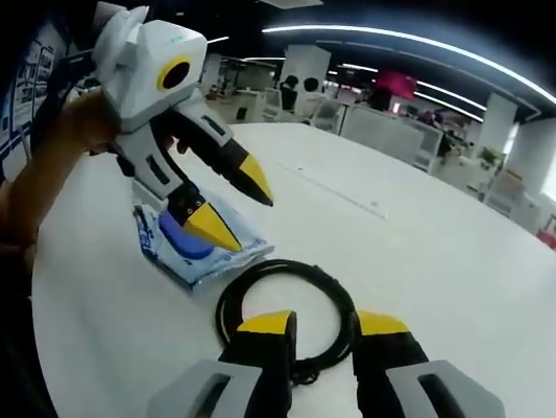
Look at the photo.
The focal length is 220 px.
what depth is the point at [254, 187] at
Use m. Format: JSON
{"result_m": 0.195}
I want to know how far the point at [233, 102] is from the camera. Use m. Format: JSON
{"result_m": 4.846}
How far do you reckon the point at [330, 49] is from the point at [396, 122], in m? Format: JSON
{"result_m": 4.597}
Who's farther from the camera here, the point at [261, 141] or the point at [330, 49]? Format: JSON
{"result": "point at [330, 49]"}
